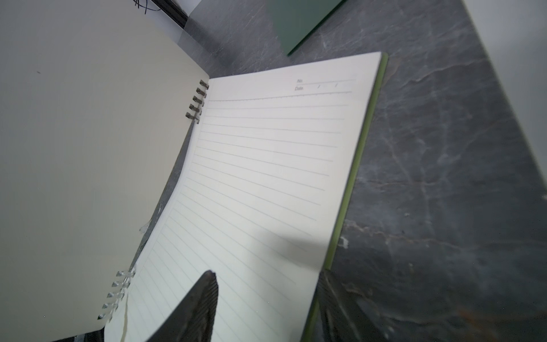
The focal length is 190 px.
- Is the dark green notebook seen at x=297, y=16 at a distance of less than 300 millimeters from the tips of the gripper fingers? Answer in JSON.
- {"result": true}
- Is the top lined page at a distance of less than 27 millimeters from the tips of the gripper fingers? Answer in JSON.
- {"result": false}
